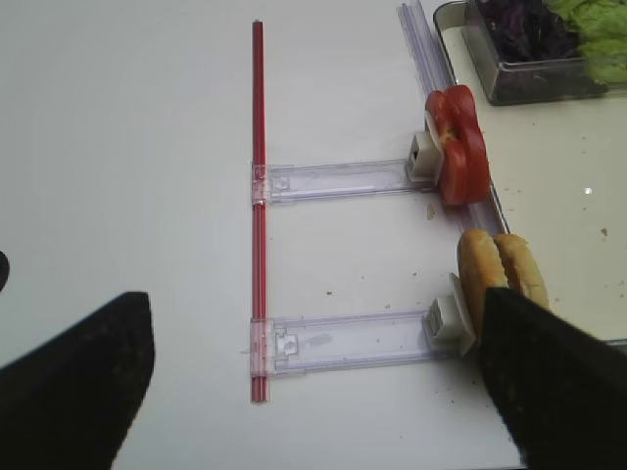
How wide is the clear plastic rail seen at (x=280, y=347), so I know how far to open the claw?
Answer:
Around 35 millimeters.
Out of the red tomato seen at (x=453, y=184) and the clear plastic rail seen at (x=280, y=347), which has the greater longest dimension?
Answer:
The clear plastic rail.
